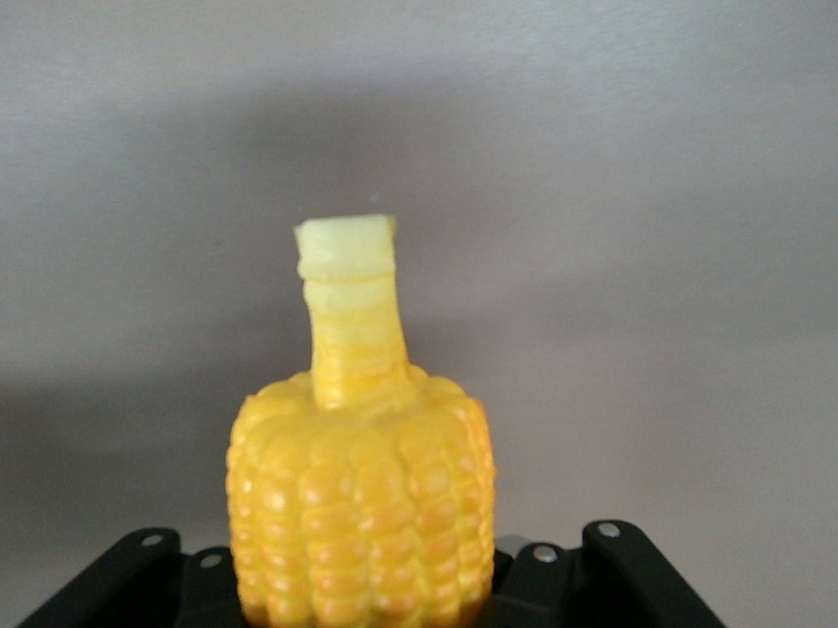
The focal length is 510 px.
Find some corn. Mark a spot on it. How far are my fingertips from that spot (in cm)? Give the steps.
Where the fingertips would meet: at (388, 500), depth ≈ 16.4 cm
Corn: at (360, 523), depth ≈ 8.3 cm
Forward = object depth - fingertip depth = 8.3 - 16.4 = -8.1 cm
Right of the fingertips ≈ 0.1 cm
Down from the fingertips ≈ -2.6 cm
Straight-line distance = √(forward² + right² + down²) = √((-8.1)² + 0.1² + (-2.6)²) = 8.5 cm
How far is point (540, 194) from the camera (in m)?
0.226
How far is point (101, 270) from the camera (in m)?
0.251
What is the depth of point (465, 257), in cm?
24.0
